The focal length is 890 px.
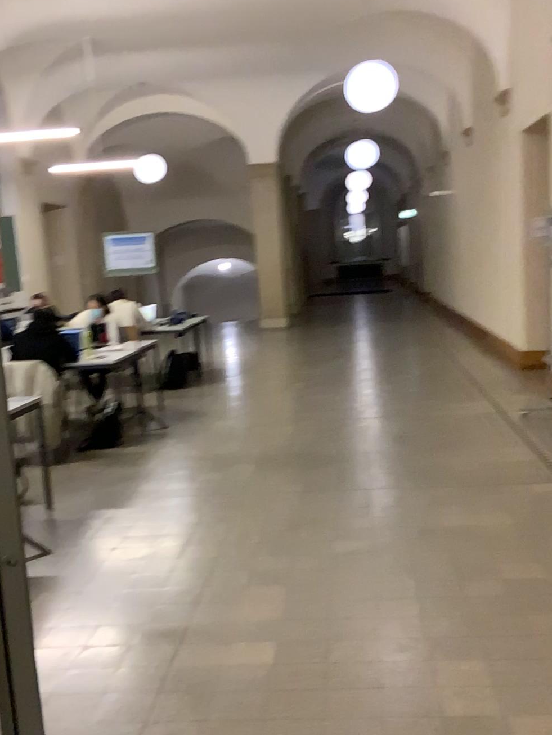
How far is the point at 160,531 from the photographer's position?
4977mm

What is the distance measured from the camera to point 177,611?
3905 mm

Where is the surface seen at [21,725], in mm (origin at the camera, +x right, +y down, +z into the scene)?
(-425, 598, 1490)

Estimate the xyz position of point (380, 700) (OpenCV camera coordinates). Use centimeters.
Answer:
(36, 114, 303)

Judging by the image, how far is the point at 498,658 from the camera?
3290 mm

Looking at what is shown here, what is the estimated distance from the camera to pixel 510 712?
9.53ft

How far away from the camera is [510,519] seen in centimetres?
481

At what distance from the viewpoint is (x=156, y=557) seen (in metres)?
4.61

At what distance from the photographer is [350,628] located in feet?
11.9

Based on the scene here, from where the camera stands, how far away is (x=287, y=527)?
16.1 feet

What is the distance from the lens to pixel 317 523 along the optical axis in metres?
4.95
